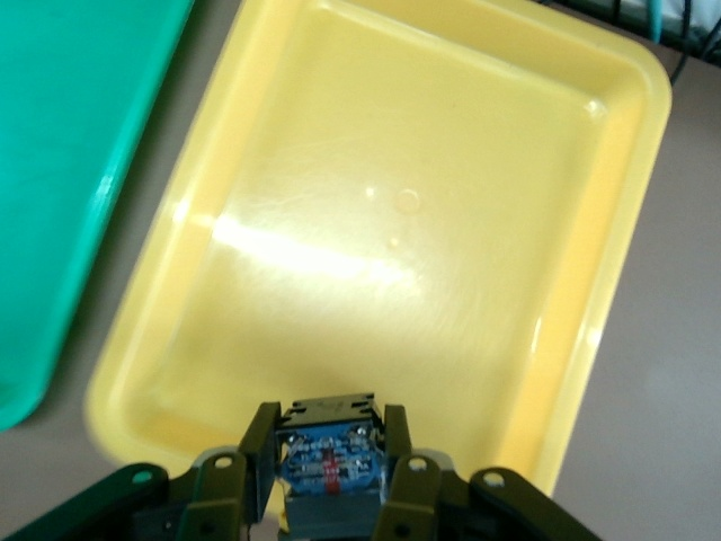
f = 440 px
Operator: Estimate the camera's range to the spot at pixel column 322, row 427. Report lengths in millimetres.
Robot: Around 138 millimetres.
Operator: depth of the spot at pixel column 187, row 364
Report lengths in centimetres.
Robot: I'd say 26.5 centimetres.
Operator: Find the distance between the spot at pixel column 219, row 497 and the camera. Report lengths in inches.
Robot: Roughly 4.0 inches from the viewpoint.
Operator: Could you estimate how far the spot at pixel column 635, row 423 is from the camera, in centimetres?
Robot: 28.6 centimetres.
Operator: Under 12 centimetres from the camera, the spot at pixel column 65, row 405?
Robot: nope
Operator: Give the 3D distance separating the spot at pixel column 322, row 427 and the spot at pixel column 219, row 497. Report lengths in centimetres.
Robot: Just about 4.2 centimetres.
